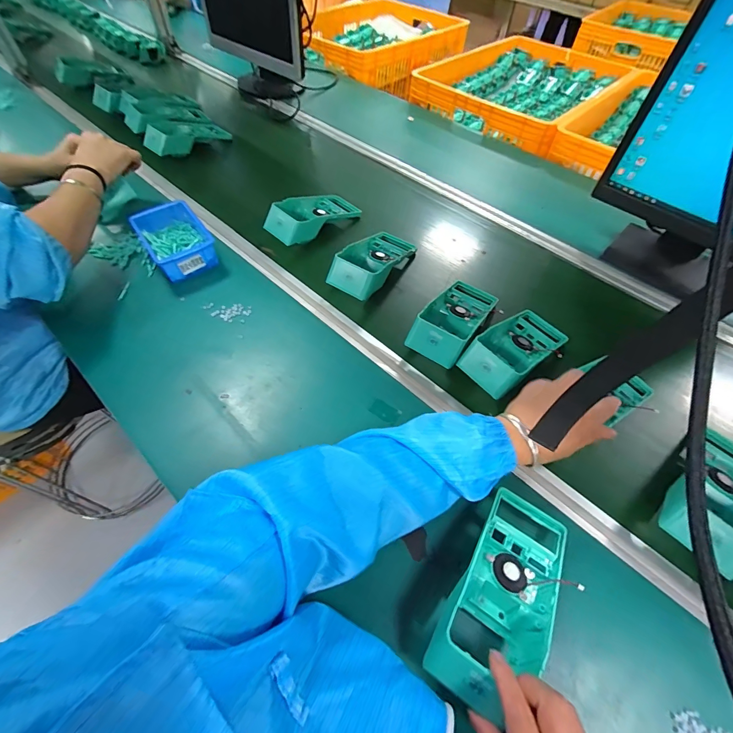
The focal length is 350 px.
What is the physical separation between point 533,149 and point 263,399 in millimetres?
964

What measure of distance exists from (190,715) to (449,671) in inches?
8.77

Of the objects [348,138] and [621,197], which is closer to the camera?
[621,197]

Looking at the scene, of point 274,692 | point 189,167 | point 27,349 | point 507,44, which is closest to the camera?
point 274,692

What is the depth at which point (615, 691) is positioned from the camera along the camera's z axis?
32.8cm

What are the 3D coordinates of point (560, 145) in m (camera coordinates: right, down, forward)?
(0.488, -0.556, 0.894)

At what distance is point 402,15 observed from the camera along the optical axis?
5.223 feet

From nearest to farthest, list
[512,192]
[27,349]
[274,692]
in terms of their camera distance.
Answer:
[274,692] < [27,349] < [512,192]

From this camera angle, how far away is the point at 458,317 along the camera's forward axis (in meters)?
0.56

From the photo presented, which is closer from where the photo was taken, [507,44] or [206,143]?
[206,143]

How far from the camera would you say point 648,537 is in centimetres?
40.8

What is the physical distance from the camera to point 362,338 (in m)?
0.55

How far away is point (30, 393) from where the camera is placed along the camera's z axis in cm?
62.3

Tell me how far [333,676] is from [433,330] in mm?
386

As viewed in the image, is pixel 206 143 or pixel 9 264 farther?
pixel 206 143

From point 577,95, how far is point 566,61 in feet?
0.71

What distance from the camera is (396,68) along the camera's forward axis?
50.73 inches

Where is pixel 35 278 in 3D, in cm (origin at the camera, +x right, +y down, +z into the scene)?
(-42.4, -11.2, 45.3)

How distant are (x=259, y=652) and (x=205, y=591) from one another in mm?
52

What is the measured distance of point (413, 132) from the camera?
3.419 feet

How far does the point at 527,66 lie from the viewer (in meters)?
1.27

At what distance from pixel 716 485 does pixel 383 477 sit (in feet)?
1.43

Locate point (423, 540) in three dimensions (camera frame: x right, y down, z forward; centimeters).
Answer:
(6.3, 19.4, 39.5)
